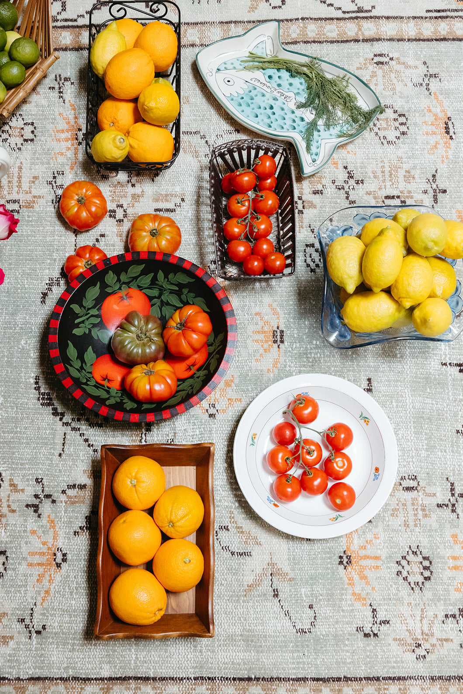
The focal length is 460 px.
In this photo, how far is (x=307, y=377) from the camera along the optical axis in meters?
1.05

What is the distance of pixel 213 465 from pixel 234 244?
0.50m

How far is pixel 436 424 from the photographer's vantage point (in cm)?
110

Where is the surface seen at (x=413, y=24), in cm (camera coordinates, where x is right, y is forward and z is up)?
(48, 121, 85)

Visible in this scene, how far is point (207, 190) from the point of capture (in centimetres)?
116

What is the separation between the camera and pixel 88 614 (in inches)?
39.8

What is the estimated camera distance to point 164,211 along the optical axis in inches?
45.2

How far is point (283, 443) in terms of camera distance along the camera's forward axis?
1024 mm

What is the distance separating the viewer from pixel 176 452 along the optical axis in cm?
97

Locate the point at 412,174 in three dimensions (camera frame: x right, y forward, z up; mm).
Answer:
(460, 1168, 437)

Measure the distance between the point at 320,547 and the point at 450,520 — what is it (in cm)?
31

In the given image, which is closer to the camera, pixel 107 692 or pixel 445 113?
pixel 107 692

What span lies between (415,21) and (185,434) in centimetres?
123

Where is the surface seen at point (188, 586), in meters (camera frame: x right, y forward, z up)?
(-0.08, 0.91, -0.47)

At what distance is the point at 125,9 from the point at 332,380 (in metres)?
1.07

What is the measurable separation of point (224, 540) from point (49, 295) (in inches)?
28.0

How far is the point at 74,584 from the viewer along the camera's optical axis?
3.35 feet

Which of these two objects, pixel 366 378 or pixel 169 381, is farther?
pixel 366 378

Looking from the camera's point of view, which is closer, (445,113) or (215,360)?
(215,360)

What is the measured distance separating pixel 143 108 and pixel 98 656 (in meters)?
1.19

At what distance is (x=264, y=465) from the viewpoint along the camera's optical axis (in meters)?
1.05
